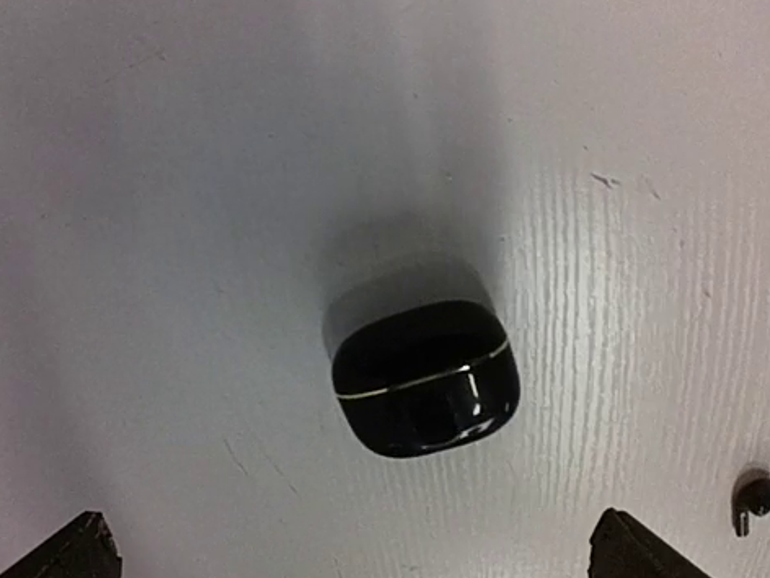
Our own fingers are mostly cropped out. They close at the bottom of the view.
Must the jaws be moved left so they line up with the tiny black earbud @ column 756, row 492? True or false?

False

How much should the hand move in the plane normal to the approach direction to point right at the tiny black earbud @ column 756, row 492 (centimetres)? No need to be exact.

right by 16 / down by 7

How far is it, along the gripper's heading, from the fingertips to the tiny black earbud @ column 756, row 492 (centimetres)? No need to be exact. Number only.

5

